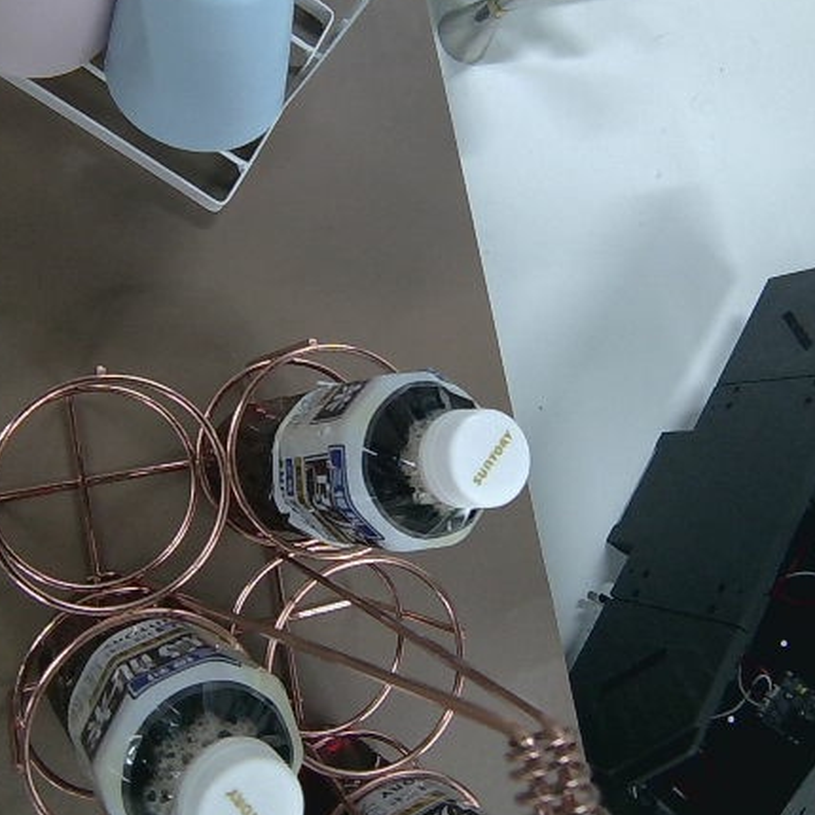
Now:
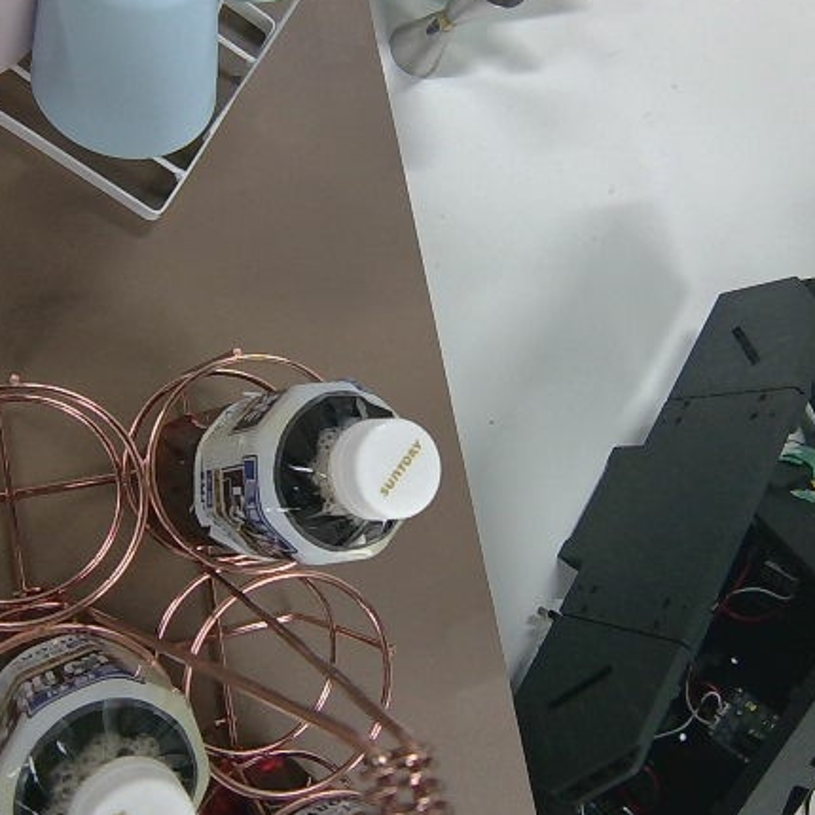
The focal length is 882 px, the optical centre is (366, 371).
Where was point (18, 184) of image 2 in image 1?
[85, 177]
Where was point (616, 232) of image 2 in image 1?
[664, 216]
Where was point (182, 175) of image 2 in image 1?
[245, 166]
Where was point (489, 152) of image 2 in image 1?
[537, 138]
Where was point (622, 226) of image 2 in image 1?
[669, 211]
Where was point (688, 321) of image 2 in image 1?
[737, 306]
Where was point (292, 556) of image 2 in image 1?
[377, 542]
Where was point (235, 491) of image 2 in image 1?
[320, 480]
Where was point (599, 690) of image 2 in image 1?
[655, 674]
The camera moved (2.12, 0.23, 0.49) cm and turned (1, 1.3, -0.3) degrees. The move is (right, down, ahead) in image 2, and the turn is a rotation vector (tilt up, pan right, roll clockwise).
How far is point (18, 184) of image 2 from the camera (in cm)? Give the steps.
Match in image 1: (85, 177)
Lens distortion: small
Without the rotation = (85, 177) rotated by (-1, -1.3, 0.3) degrees = (65, 190)
Parallax in x = 65 − 18 = 47 px
Pixels from centre = 65 − 366 = -301 px
Depth = (focal length × move right − pixels from centre × move ahead) / parallax = (882 × 2.12 − (-301) × 0.49) / 47 = (1869.84 − (-147.49)) / 47 = 2017.33 / 47 = 42.9 cm
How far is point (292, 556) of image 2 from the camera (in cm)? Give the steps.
Match in image 1: (377, 542)
Lens distortion: small
Without the rotation = (377, 542) rotated by (-1, -1.3, 0.3) degrees = (356, 558)
Parallax in x = 356 − 292 = 64 px
Pixels from centre = 356 − 366 = -10 px
Depth = (focal length × move right − pixels from centre × move ahead) / parallax = (882 × 2.12 − (-10) × 0.49) / 64 = (1869.84 − (-4.9)) / 64 = 1874.74 / 64 = 29.3 cm
